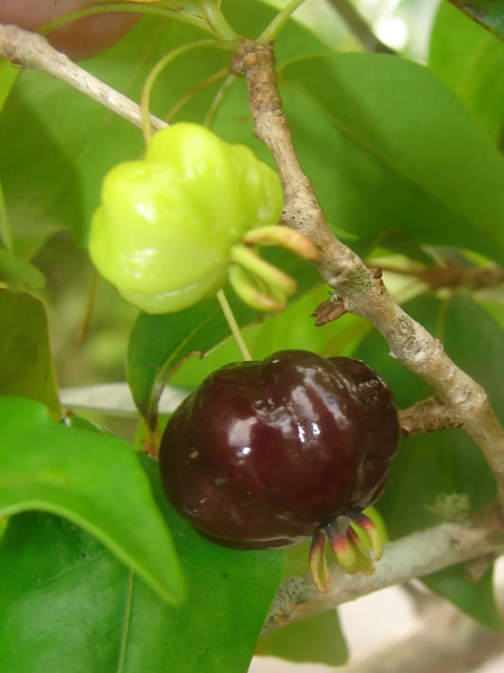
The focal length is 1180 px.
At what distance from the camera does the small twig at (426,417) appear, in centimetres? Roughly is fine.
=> 14 cm
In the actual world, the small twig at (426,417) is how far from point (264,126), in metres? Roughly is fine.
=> 0.04 m
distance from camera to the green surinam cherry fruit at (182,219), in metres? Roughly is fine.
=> 0.11 m
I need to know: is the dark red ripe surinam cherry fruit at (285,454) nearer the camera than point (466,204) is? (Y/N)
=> Y
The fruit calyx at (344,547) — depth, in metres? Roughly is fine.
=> 0.13 m
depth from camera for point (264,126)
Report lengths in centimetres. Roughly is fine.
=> 13 cm
